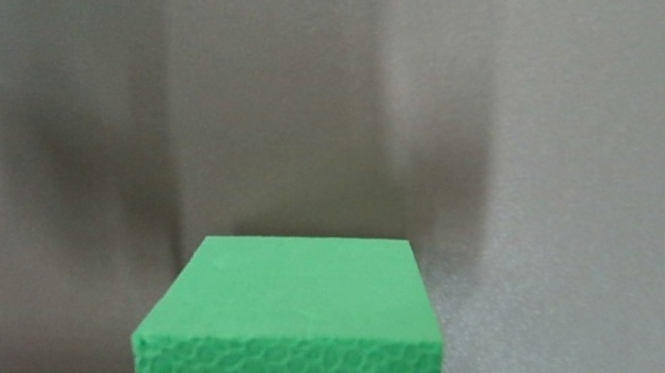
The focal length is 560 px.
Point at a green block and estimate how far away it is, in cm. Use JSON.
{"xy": [289, 354], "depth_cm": 10.8}
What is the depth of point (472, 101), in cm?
15.7
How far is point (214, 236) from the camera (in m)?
0.165
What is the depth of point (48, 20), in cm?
15.9
